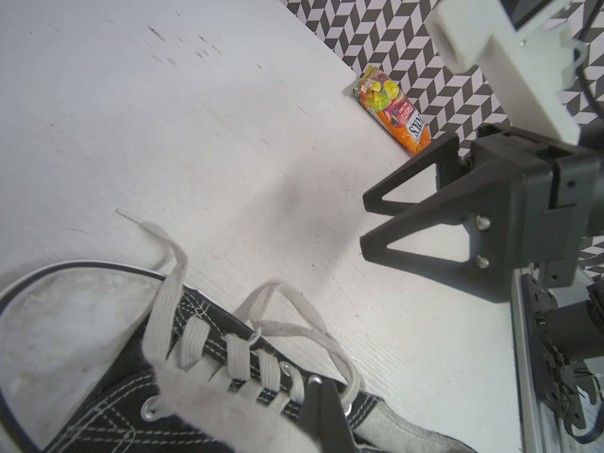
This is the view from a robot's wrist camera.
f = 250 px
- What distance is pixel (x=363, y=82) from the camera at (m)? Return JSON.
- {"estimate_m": 0.407}
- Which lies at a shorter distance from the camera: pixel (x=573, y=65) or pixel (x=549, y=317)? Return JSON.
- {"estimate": "pixel (x=573, y=65)"}
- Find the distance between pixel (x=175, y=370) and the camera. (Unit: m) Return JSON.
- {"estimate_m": 0.111}
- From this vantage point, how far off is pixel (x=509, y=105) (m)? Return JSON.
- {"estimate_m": 0.137}
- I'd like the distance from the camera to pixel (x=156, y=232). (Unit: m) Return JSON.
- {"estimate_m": 0.176}
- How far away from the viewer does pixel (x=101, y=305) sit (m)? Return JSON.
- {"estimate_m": 0.139}
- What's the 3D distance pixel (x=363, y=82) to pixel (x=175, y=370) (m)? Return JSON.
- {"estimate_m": 0.429}
